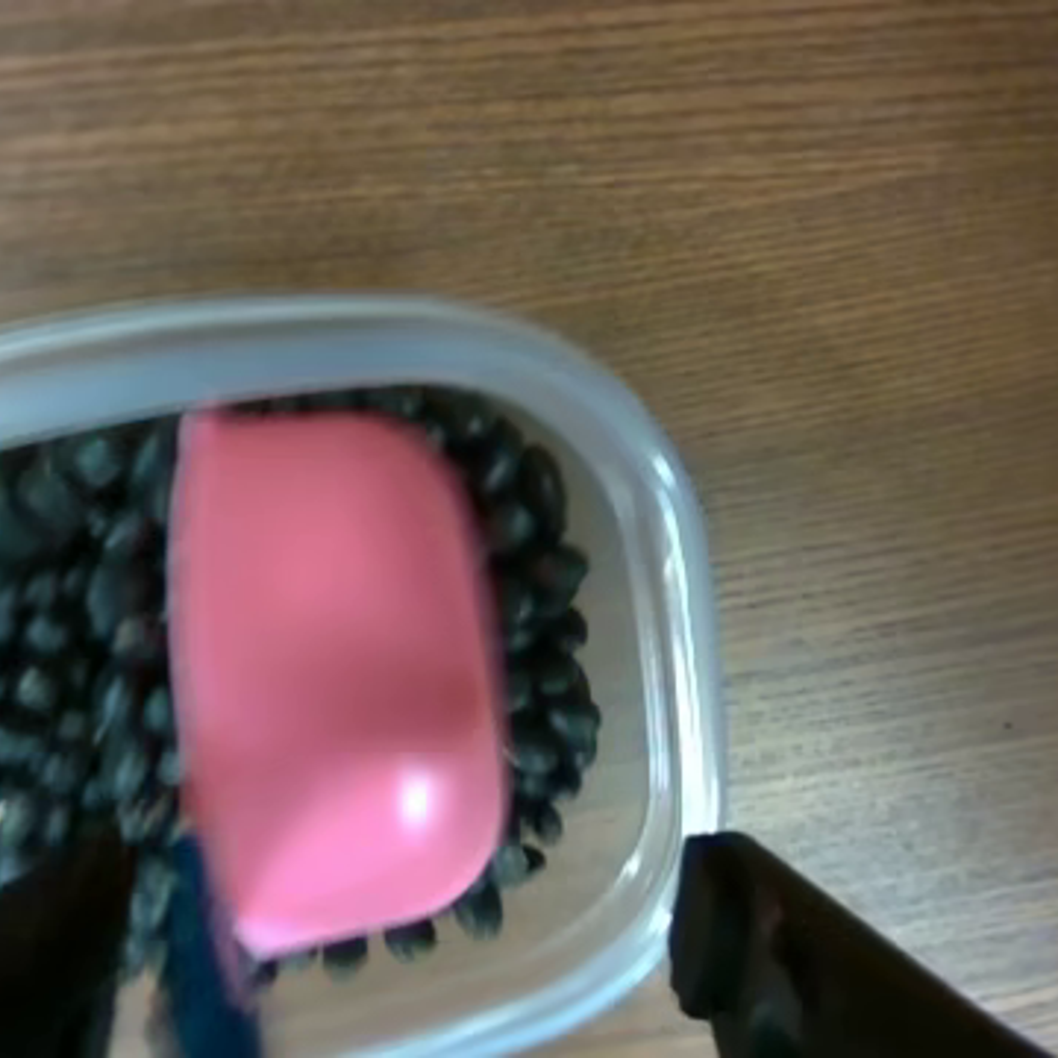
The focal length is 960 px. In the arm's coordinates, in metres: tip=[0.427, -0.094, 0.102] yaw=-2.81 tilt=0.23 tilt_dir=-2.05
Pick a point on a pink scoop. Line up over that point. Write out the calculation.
Pink scoop: at (330, 603)
Spot straight below the gripper: (382, 754)
Error right in the picture ≈ -0.006 m
Error up in the picture ≈ 0.018 m
Picture right, in the arm's axes = (cos(yaw), sin(yaw)) = (cos(-2.81), sin(-2.81)) = (-0.946, -0.326)
Picture up, in the arm's axes = (-sin(yaw), cos(yaw)) = (0.326, -0.946)
Move = error right × picture right + error up × picture up = -0.006 × (-0.946, -0.326) + 0.018 × (0.326, -0.946) = (0.012, -0.015) m
Target = tip + move = (0.427, -0.094) + (0.012, -0.015) = (0.439, -0.109) m
Length of the move = √(0.012² + (-0.015)²) = 0.019 m
Lined up to begin with (within 0.02 m)? 0.019 < 0.02, so yes
